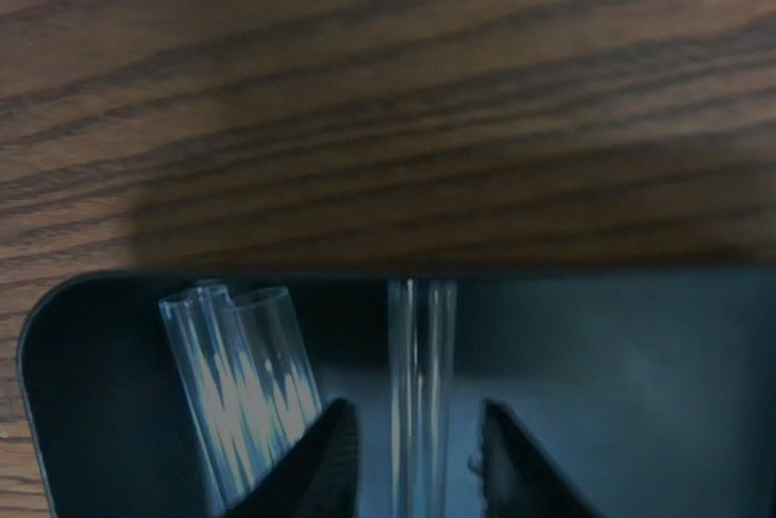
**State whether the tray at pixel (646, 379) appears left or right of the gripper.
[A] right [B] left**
A

